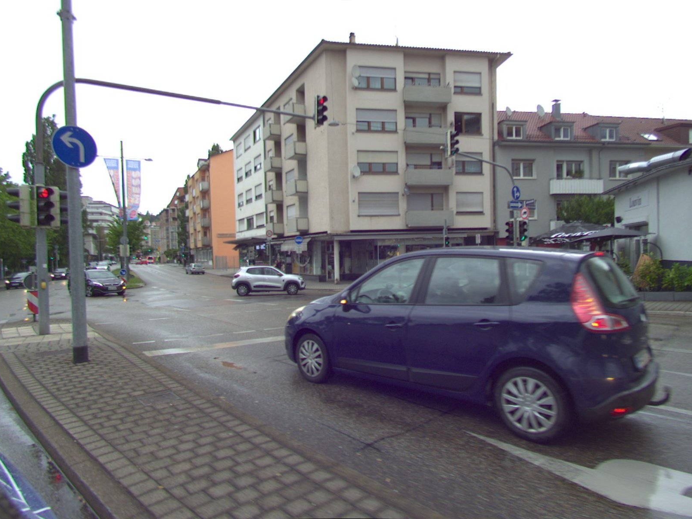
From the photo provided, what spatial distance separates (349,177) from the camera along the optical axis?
3004 centimetres

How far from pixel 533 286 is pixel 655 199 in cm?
1617

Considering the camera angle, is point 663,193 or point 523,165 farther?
point 523,165

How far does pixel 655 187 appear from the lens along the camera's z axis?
16.0 meters

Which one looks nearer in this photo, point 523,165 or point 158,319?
point 158,319

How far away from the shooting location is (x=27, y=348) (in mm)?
7697

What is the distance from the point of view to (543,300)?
11.5ft

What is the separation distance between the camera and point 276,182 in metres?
40.2

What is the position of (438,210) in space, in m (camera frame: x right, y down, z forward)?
(6.83, -3.50, 31.73)

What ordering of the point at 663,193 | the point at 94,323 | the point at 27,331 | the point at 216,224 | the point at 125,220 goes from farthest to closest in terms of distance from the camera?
1. the point at 216,224
2. the point at 125,220
3. the point at 663,193
4. the point at 94,323
5. the point at 27,331

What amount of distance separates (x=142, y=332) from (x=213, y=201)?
61773 millimetres

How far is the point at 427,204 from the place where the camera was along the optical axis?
31578mm

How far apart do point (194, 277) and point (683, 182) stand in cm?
5207

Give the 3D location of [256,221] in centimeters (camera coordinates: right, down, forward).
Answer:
(-962, -401, 4650)

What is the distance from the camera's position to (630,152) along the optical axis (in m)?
33.8

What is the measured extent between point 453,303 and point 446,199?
2883cm

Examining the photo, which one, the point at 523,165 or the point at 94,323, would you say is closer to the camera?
the point at 94,323

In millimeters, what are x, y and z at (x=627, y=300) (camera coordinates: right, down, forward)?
(2191, 309, 3351)

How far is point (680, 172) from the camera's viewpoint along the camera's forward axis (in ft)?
46.3

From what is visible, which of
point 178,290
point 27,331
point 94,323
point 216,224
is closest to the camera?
point 27,331

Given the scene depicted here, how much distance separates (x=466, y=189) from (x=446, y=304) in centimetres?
2901

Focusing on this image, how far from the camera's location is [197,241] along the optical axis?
78.8m

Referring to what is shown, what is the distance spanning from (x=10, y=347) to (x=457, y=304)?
8.32m
